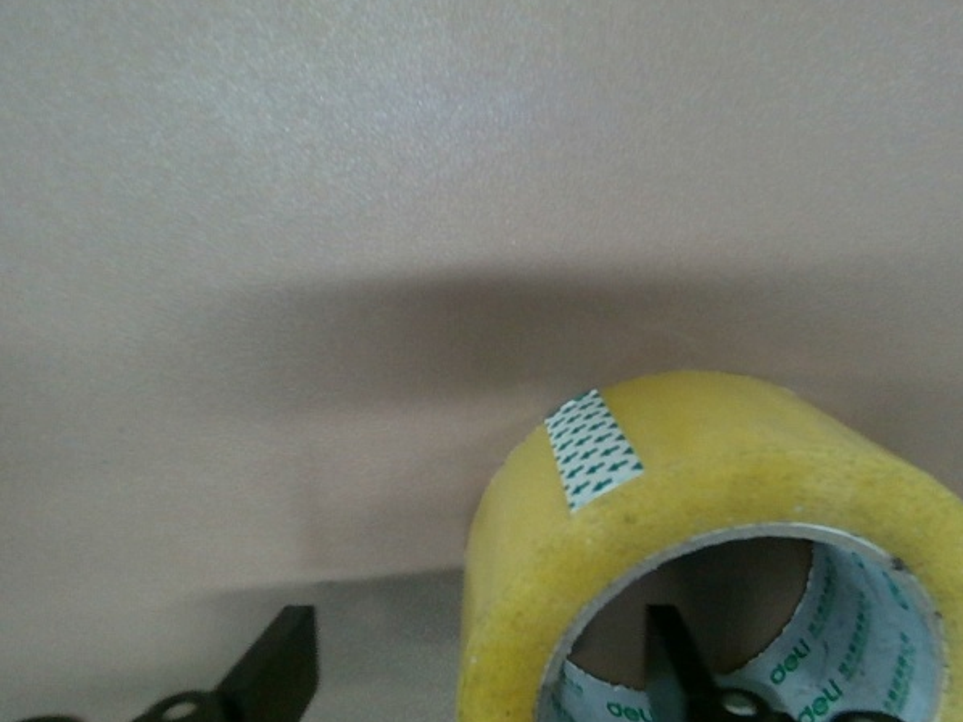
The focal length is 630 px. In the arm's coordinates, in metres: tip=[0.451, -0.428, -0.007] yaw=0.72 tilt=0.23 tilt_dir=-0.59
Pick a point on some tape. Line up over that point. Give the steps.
Tape: pixel (707, 463)
Going straight down, the gripper lands at: (481, 625)
Gap right in the picture ≈ 0.040 m
Gap up in the picture ≈ 0.064 m
Picture right, in the arm's axes = (cos(yaw), sin(yaw)) = (cos(0.72), sin(0.72)) = (0.752, 0.659)
Picture up, in the arm's axes = (-sin(yaw), cos(yaw)) = (-0.659, 0.752)
Move = gap right × picture right + gap up × picture up = 0.040 × (0.752, 0.659) + 0.064 × (-0.659, 0.752) = (-0.012, 0.074) m
New position = tip + move = (0.451, -0.428) + (-0.012, 0.074) = (0.439, -0.354) m
Distance to move = √((-0.012)² + 0.074²) = 0.075 m
Lined up already (within 0.02 m)? 0.075 ≥ 0.02, so no
